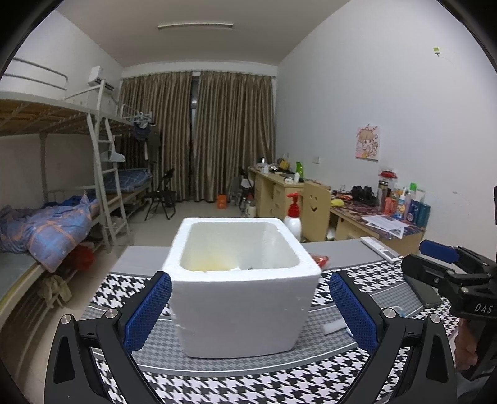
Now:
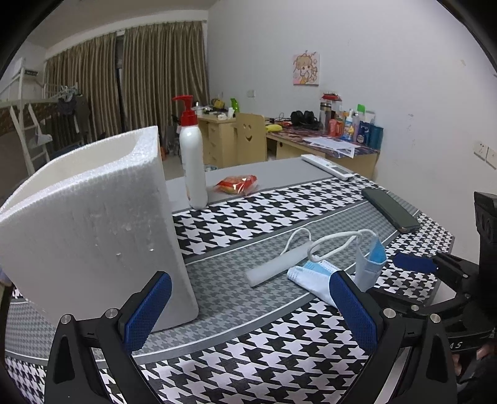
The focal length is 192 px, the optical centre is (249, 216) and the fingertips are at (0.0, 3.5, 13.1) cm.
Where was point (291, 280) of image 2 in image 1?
[348, 333]
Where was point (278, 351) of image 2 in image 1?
[336, 371]
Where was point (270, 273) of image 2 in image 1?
[336, 328]
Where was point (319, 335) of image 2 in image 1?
[360, 365]
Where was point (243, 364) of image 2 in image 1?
[316, 377]
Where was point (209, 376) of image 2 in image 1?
[295, 383]
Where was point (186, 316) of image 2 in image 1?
[288, 347]
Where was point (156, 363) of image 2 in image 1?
[260, 374]
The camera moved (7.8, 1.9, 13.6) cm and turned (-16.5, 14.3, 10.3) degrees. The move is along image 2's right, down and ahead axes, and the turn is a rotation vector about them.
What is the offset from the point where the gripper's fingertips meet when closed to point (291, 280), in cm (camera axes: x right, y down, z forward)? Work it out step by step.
Match in image 1: (348, 333)
Lens distortion: too large to triangulate
Depth: about 21.1 cm
Right of the camera: about 4.8 cm
Down from the camera: about 7.3 cm
From the fingertips = (right, down, depth) - fingertips = (4.8, 7.3, 21.1) - (0.0, 3.5, 13.1) = (4.8, 3.8, 8.0) cm
Would the fingertips close on that exact spot? no
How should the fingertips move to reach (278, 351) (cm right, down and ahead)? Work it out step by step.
Match in image 1: (336, 371)
Lens distortion: too large to triangulate
Depth: about 14.4 cm
Right of the camera: about 2.6 cm
Down from the camera: about 12.4 cm
From the fingertips = (right, down, depth) - fingertips = (2.6, 12.4, 14.4) - (0.0, 3.5, 13.1) = (2.6, 8.9, 1.3) cm
Would the fingertips close on that exact spot? no
